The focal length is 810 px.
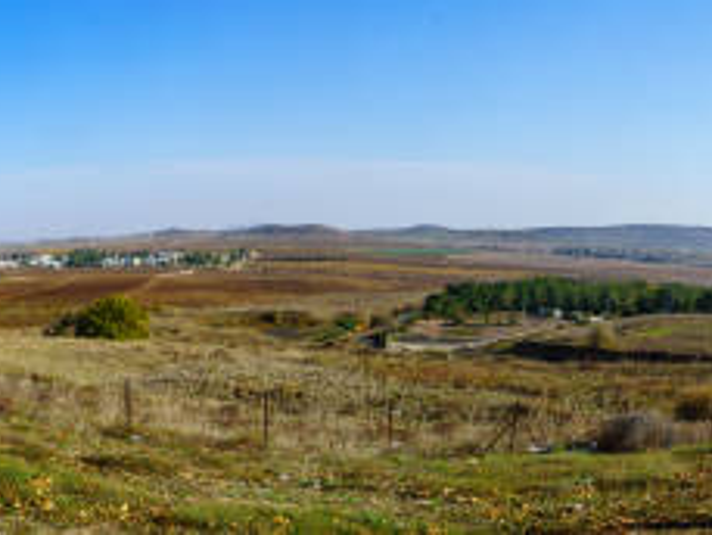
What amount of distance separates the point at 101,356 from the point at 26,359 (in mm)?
5366

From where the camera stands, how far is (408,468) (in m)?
18.4

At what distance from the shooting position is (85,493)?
12.6 m

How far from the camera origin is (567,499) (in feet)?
49.3

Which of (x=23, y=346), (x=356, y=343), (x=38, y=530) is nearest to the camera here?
(x=38, y=530)

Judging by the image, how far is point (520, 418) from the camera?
28207 mm

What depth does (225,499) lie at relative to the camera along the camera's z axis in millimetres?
13663

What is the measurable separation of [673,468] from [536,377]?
26515 mm

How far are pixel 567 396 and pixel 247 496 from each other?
78.5 feet

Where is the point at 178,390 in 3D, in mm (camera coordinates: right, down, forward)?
(-6737, 4704, 30267)

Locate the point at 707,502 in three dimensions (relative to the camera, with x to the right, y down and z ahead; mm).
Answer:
(4948, 3498, 13944)

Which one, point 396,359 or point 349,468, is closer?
point 349,468

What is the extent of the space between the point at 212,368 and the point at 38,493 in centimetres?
2593

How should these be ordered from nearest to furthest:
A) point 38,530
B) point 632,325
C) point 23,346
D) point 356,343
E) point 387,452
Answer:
point 38,530 < point 387,452 < point 23,346 < point 356,343 < point 632,325

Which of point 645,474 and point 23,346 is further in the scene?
point 23,346

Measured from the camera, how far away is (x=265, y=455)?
61.4ft

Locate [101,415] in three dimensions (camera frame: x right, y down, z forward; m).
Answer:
(-7.27, 4.29, 22.31)

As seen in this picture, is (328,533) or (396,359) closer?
(328,533)

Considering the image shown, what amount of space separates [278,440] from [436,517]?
8558 millimetres

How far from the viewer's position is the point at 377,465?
737 inches

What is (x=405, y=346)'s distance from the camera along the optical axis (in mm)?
68838

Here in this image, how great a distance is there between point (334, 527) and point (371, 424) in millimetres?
13711

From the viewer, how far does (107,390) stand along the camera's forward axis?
27.5m
